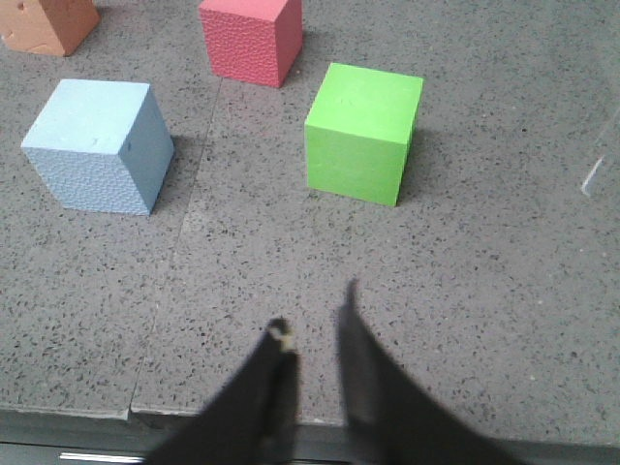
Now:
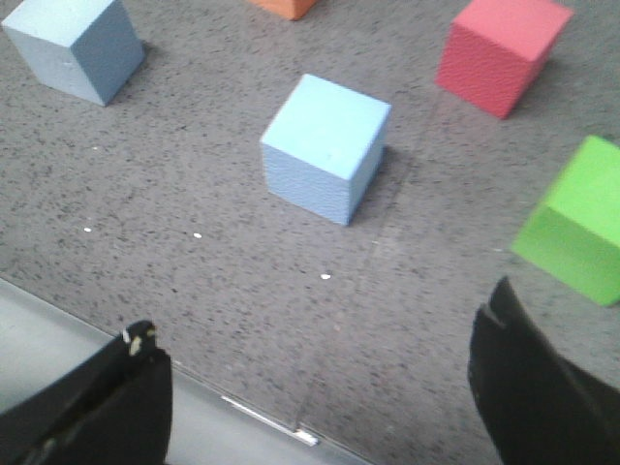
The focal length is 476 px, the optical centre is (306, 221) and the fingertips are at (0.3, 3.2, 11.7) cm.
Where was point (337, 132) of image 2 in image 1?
[101, 117]
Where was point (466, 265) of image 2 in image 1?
[271, 212]
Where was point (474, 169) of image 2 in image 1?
[263, 133]
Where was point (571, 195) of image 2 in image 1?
[323, 110]
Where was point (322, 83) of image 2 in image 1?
[79, 82]
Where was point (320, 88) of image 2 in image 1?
[77, 86]
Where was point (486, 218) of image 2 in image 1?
[282, 168]
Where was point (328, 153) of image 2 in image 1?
[94, 137]
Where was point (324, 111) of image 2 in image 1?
[84, 104]
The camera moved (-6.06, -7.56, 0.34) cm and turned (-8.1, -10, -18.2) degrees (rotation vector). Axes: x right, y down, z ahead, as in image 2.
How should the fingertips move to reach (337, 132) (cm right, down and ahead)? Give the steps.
Match in image 1: (101, 117)
Lens distortion: small
With the camera's turn undone = (101, 117) rotated by (8.1, 10, 18.2) degrees = (237, 5)
Parallax in y = 5 - 132 = -127 px
Pixels from centre = 5 - 221 = -216 px
Depth = (focal length * move down - pixels from centre * move ahead) / parallax = (476 * (-7.56) - (-216) * 0.34) / (-127) = (-3598.56 - (-73.44)) / (-127) = -3525.12 / (-127) = 27.8 cm
Right of the camera = (x - centre x) * depth / focal length = (337 - 306) * 27.8 / 476 = 1.8 cm
Down from the camera = (y - centre y) * depth / focal length = (132 - 221) * 27.8 / 476 = -5.2 cm
Offset = (right, down, depth) - fingertips = (1.8, -5.2, 27.8) - (0.3, 3.2, 11.7) = (1.5, -8.4, 16.1) cm
Between the fingers? no
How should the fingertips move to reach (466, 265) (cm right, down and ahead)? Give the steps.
Match in image 1: (271, 212)
Lens distortion: small
With the camera's turn undone = (271, 212) rotated by (8.1, 10, 18.2) degrees = (369, 147)
Parallax in y = 147 - 265 = -118 px
Pixels from centre = 147 - 221 = -74 px
Depth = (focal length * move down - pixels from centre * move ahead) / parallax = (476 * (-7.56) - (-74) * 0.34) / (-118) = (-3598.56 - (-25.16)) / (-118) = -3573.4 / (-118) = 30.3 cm
Right of the camera = (x - centre x) * depth / focal length = (466 - 306) * 30.3 / 476 = 10.2 cm
Down from the camera = (y - centre y) * depth / focal length = (265 - 221) * 30.3 / 476 = 2.8 cm
Offset = (right, down, depth) - fingertips = (10.2, 2.8, 30.3) - (0.3, 3.2, 11.7) = (9.9, -0.4, 18.6) cm
Between the fingers? no
